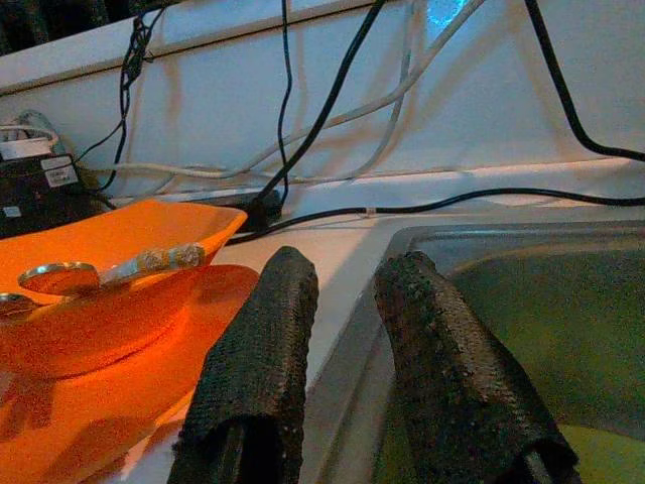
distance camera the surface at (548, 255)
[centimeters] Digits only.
28.4
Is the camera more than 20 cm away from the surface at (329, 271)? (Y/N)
Y
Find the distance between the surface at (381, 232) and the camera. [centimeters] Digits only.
36.3
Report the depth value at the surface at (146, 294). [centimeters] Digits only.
19.4
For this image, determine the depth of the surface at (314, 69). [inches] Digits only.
15.0
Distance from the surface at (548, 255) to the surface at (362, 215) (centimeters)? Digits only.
17.7
